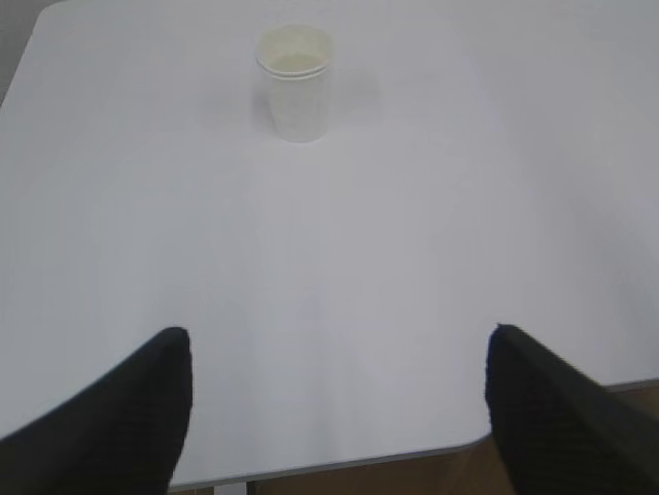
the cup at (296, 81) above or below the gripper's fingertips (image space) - above
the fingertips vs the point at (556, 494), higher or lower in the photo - higher
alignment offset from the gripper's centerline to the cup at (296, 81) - left by 3.1 centimetres / up by 3.8 centimetres
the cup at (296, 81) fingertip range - 31.8 centimetres
